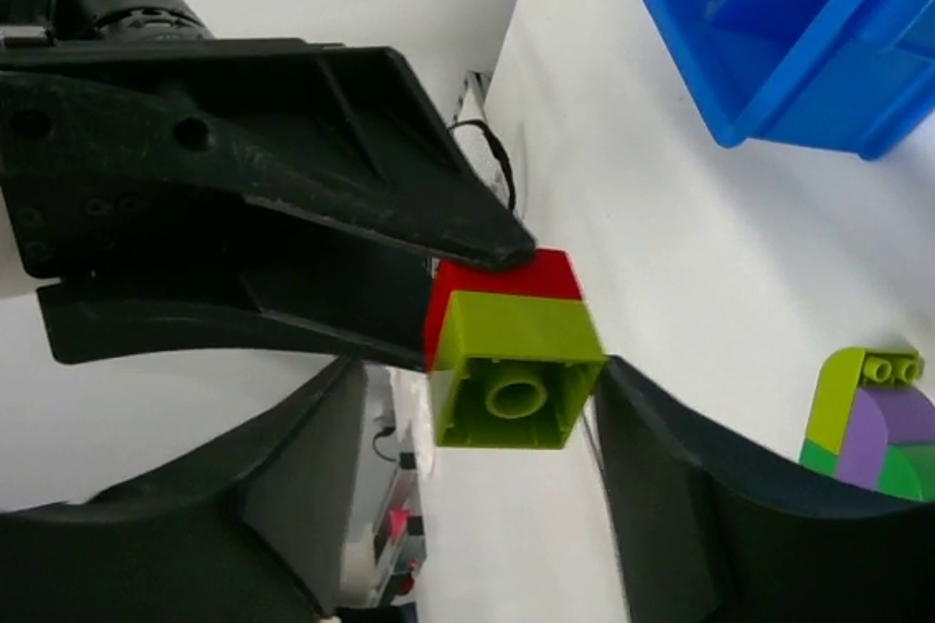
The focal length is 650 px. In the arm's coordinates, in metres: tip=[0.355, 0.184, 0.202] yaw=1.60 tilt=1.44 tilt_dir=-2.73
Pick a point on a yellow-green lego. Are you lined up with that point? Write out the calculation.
Yellow-green lego: at (520, 360)
Spot straight below the gripper: (478, 367)
Error right in the picture ≈ 0.009 m
Error up in the picture ≈ 0.001 m
Picture right, in the arm's axes = (cos(yaw), sin(yaw)) = (cos(1.60), sin(1.60)) = (-0.029, 1.000)
Picture up, in the arm's axes = (-sin(yaw), cos(yaw)) = (-1.000, -0.029)
Move = error right × picture right + error up × picture up = 0.009 × (-0.029, 1.000) + 0.001 × (-1.000, -0.029) = (-0.001, 0.009) m
Goal = tip + move = (0.355, 0.184) + (-0.001, 0.009) = (0.354, 0.193) m
Length of the move = √((-0.001)² + 0.009²) = 0.009 m
Lined up (within 0.02 m)? 0.009 < 0.02, so yes
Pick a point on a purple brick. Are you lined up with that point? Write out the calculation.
Purple brick: at (886, 417)
Spot straight below the gripper: (478, 367)
Error right in the picture ≈ -0.048 m (as if seen from straight overhead; perspective puts the point's pixel right of the landing spot)
Error up in the picture ≈ -0.003 m
Picture right, in the arm's axes = (cos(yaw), sin(yaw)) = (cos(1.60), sin(1.60)) = (-0.029, 1.000)
Picture up, in the arm's axes = (-sin(yaw), cos(yaw)) = (-1.000, -0.029)
Move = error right × picture right + error up × picture up = -0.048 × (-0.029, 1.000) + (-0.003) × (-1.000, -0.029) = (0.004, -0.048) m
Goal = tip + move = (0.355, 0.184) + (0.004, -0.048) = (0.359, 0.136) m
Length of the move = √(0.004² + (-0.048)²) = 0.048 m
Lined up (within 0.02 m)? 0.048 ≥ 0.02, so no
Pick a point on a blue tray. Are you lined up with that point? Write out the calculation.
Blue tray: at (787, 60)
Spot straight below the gripper: (478, 367)
Error right in the picture ≈ -0.013 m (as if seen from straight overhead; perspective puts the point's pixel right of the landing spot)
Error up in the picture ≈ 0.124 m
Picture right, in the arm's axes = (cos(yaw), sin(yaw)) = (cos(1.60), sin(1.60)) = (-0.029, 1.000)
Picture up, in the arm's axes = (-sin(yaw), cos(yaw)) = (-1.000, -0.029)
Move = error right × picture right + error up × picture up = -0.013 × (-0.029, 1.000) + 0.124 × (-1.000, -0.029) = (-0.124, -0.017) m
Goal = tip + move = (0.355, 0.184) + (-0.124, -0.017) = (0.231, 0.167) m
Length of the move = √((-0.124)² + (-0.017)²) = 0.125 m
Lined up (within 0.02 m)? 0.125 ≥ 0.02, so no
